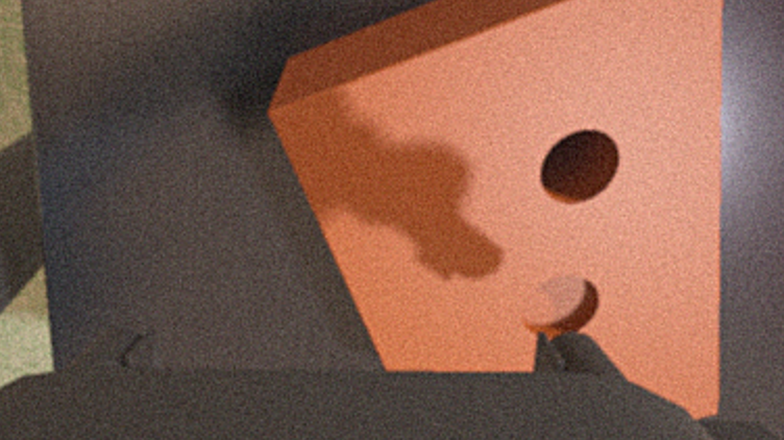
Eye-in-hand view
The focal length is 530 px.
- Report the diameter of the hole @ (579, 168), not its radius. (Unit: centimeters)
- About 2.0 centimetres.
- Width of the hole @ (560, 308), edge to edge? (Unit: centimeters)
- About 2.3 centimetres.
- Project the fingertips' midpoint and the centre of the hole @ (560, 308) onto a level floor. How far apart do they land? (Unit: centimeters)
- About 6.5 centimetres.
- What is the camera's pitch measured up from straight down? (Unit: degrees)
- About 28°.
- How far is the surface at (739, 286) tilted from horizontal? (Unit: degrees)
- About 0°.
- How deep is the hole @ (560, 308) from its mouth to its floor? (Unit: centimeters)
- About 0.5 centimetres.
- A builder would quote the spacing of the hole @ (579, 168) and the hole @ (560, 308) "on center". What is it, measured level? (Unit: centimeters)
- About 4.5 centimetres.
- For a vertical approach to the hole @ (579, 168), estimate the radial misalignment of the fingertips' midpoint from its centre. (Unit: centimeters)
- About 7.0 centimetres.
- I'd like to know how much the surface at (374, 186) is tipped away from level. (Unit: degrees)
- About 0°.
